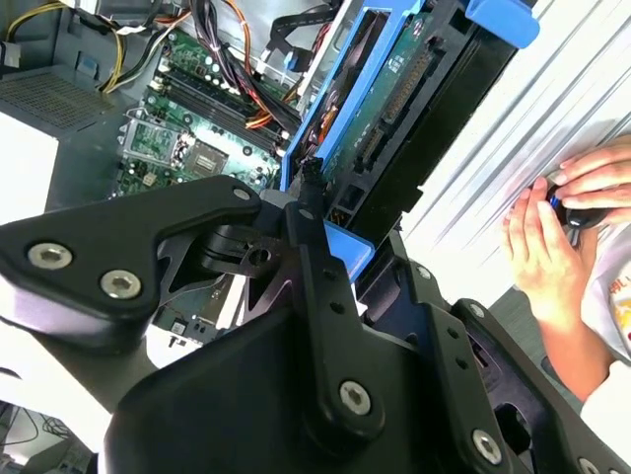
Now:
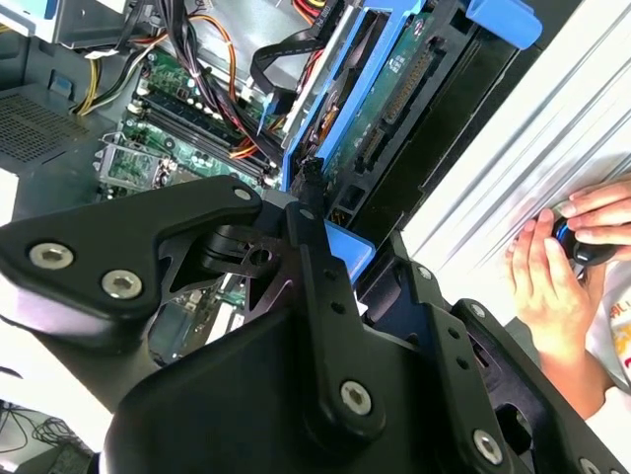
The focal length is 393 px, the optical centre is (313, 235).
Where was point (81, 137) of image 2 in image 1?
[108, 111]
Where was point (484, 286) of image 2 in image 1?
[483, 255]
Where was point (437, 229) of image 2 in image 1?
[438, 199]
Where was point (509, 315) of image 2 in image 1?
[507, 285]
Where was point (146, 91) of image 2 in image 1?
[167, 68]
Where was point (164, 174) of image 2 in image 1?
[182, 148]
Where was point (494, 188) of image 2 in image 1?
[491, 158]
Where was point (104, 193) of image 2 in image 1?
[125, 168]
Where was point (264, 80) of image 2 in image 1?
[284, 43]
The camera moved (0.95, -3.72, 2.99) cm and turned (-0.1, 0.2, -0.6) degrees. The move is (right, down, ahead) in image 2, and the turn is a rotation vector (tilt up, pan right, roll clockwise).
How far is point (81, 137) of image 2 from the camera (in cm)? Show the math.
In image 1: (108, 111)
Lens distortion: small
Without the rotation = (108, 111) rotated by (0.1, -0.2, 0.6) degrees = (107, 108)
Parallax in y = 108 - 137 = -29 px
Pixels from centre = 108 - 235 = -127 px
Depth = (focal length * move down - pixels from centre * move ahead) / parallax = (393 * (-3.72) - (-127) * 2.99) / (-29) = (-1461.96 - (-379.73)) / (-29) = -1082.23 / (-29) = 37.3 cm
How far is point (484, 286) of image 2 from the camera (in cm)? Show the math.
In image 1: (483, 255)
Lens distortion: small
Without the rotation = (483, 255) rotated by (0.1, -0.2, 0.6) degrees = (481, 256)
Parallax in y = 256 - 286 = -30 px
Pixels from centre = 256 - 235 = 21 px
Depth = (focal length * move down - pixels from centre * move ahead) / parallax = (393 * (-3.72) - 21 * 2.99) / (-30) = (-1461.96 - 62.79) / (-30) = -1524.75 / (-30) = 50.8 cm
